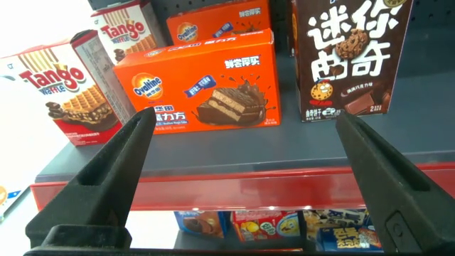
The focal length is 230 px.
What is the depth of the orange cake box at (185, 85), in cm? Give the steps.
Actual span ≈ 17.5 cm
Edge pixels: (126, 91), (276, 76)
Apparent span = √((276 − 126)² + (91 − 76)²) = 151 px
Depth = focal length × actual span / apparent span = 230 × 17.5 / 151 = 26.7 cm
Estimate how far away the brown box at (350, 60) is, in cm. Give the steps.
Actual span ≈ 9.2 cm
Edge pixels: (296, 60), (398, 60)
Apparent span = 398 − 296 = 102 px
Depth = focal length × actual span / apparent span = 230 × 9.2 / 102 = 20.7 cm
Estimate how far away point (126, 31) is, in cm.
39.5
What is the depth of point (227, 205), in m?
0.250
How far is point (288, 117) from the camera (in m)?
0.277
